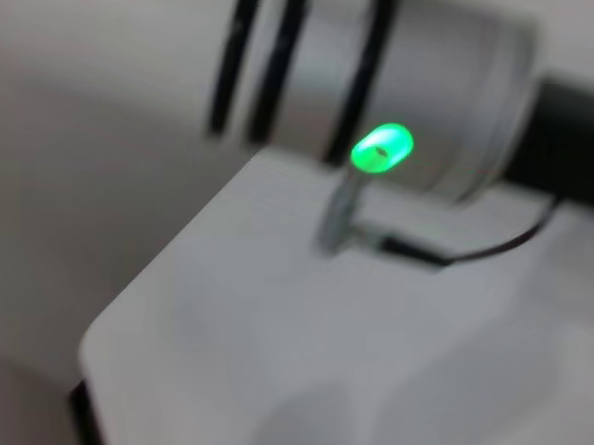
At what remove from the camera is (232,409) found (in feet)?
1.694

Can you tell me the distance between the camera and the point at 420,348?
1.455 ft

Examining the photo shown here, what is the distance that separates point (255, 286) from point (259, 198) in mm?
100

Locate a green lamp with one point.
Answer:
[382, 146]

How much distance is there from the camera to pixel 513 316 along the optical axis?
16.36 inches

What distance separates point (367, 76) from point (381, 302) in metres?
0.299

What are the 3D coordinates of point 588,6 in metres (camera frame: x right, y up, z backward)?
(0.214, 0.159, -0.528)

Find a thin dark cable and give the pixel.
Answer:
(504, 247)

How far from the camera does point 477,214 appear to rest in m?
0.477

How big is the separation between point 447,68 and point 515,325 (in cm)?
24.3

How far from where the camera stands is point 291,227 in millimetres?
596

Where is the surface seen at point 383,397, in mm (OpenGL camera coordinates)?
(52, -106, -440)

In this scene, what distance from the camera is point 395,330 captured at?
46.4cm

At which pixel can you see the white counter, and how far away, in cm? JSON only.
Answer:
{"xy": [245, 350], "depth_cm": 54.3}

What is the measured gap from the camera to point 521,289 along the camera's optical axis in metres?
0.422

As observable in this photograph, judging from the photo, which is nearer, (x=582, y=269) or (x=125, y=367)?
(x=582, y=269)

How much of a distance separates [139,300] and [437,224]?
30.8 cm

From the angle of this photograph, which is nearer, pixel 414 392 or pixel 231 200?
pixel 414 392

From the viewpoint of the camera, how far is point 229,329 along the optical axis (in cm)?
57.0

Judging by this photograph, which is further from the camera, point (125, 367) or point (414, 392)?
point (125, 367)
